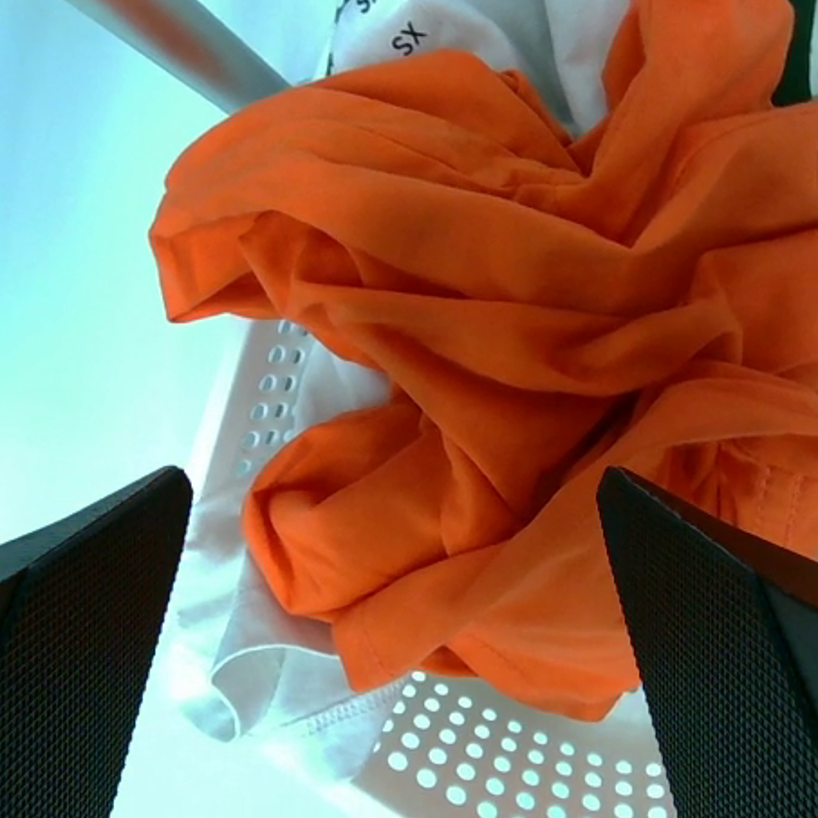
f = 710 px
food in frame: no
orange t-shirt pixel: (x=539, y=300)
